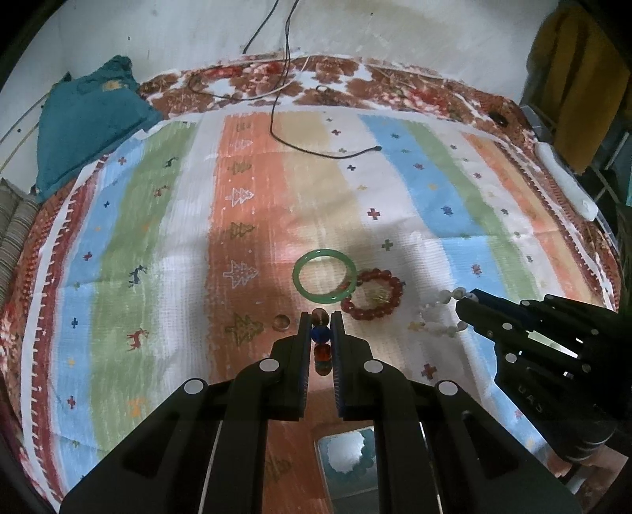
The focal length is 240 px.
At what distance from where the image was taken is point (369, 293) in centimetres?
27.9

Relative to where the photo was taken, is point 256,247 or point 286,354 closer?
point 286,354

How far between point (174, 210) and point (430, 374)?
0.40 metres

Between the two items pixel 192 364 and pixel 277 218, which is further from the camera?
pixel 277 218

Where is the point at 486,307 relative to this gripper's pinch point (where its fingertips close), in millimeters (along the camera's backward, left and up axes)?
(-5, -113, 3)

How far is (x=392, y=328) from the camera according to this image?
10.24 inches

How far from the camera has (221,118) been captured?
0.45 meters

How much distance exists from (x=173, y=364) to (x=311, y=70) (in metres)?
0.82

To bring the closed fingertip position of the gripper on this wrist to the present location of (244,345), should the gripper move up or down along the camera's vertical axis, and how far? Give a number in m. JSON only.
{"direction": "down", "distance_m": 0.051}

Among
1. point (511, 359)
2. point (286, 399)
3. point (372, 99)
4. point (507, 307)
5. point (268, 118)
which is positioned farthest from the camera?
point (372, 99)

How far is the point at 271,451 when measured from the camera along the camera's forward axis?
0.17 metres

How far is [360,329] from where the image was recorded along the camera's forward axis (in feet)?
0.84

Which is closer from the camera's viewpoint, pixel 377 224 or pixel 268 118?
pixel 377 224

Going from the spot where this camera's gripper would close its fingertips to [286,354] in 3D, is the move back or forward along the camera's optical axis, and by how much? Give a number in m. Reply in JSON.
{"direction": "back", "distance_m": 0.042}

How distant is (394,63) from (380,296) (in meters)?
0.90

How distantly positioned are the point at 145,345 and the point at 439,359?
0.34 meters

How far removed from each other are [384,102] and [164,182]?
61.1 cm

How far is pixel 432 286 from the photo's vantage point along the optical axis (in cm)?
29.0

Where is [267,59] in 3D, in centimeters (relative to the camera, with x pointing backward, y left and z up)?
(-59.8, 17.9, 68.0)

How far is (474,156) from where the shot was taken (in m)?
0.51

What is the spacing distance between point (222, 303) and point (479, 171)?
0.60m

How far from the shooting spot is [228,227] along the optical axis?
302 mm

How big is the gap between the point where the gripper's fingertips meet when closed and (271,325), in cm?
13.0

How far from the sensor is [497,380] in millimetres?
88

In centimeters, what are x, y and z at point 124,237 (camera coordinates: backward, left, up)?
(-27.3, 29.1, 3.5)

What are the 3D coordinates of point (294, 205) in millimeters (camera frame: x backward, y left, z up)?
(-337, 37, 79)

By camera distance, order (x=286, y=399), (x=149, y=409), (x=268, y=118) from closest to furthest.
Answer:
1. (x=286, y=399)
2. (x=149, y=409)
3. (x=268, y=118)
